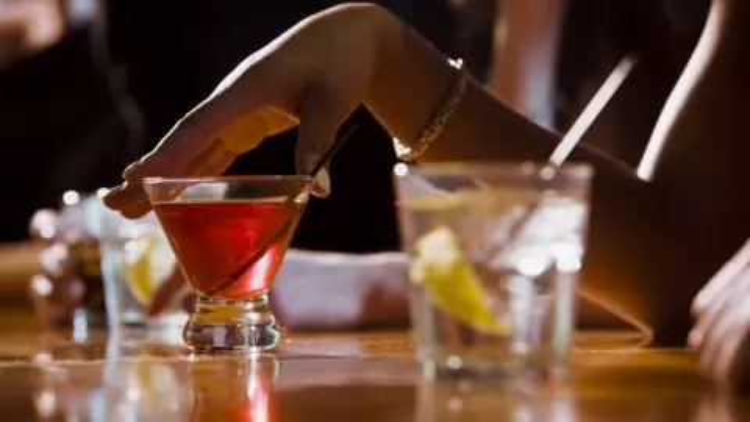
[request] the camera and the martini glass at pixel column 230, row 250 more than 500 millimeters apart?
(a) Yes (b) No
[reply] (a)
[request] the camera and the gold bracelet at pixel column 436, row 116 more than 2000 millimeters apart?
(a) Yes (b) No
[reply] (b)
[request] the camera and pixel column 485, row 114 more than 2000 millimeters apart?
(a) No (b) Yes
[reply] (a)
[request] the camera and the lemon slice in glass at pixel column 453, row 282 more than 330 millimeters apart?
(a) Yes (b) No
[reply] (a)
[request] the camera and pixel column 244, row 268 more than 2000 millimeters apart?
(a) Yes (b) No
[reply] (b)
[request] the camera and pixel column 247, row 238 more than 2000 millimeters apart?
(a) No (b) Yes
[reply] (a)
